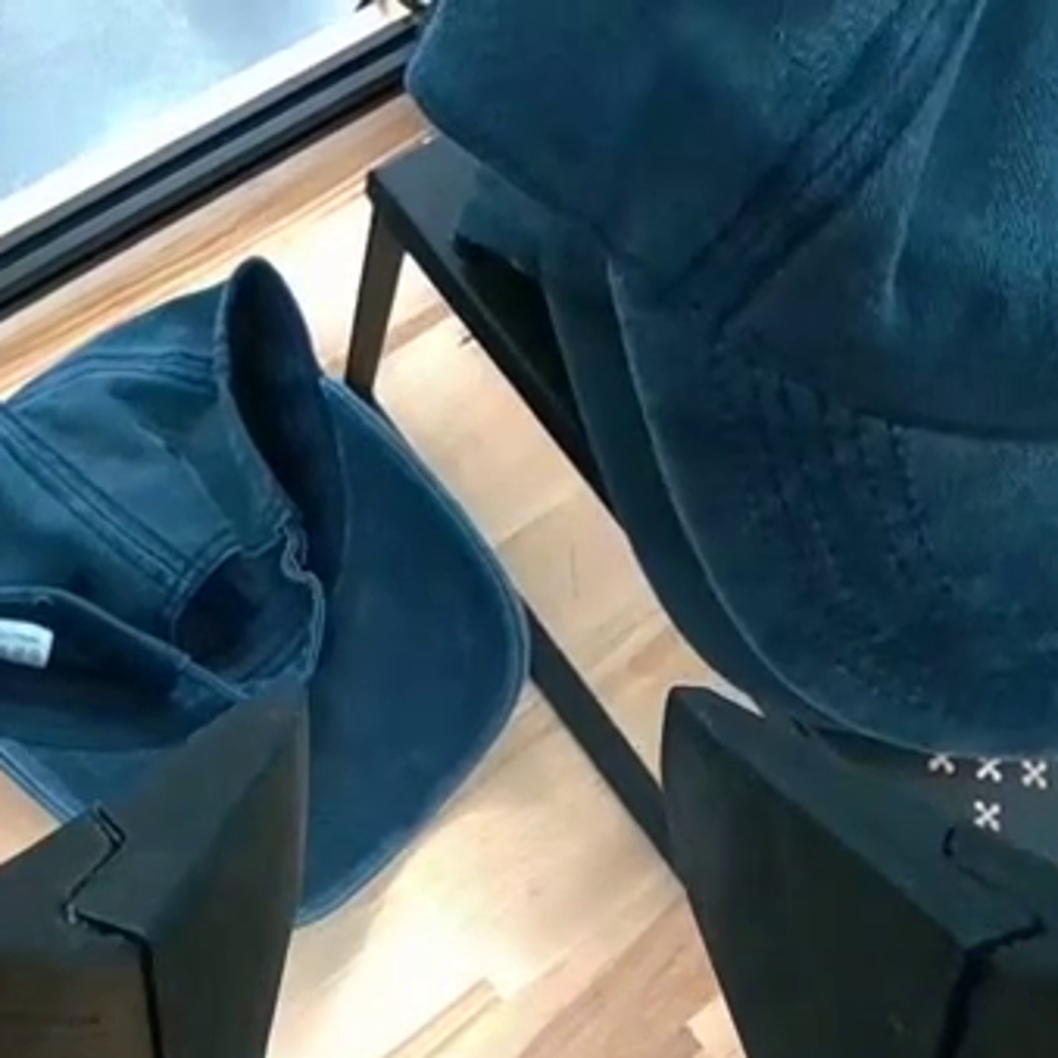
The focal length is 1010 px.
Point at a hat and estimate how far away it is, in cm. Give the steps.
Location: (188, 544)
Edge pixels: (16, 396), (380, 865)
Size in pixels = √((380 − 16)² + (865 − 396)²) = 594 px
Real size ≈ 20.8 cm
Distance = focal length × real size / size in pixels = 1010 × 20.8 / 594 = 35.4 cm
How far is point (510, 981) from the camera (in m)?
0.355
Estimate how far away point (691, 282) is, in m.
0.163
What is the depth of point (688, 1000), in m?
0.359
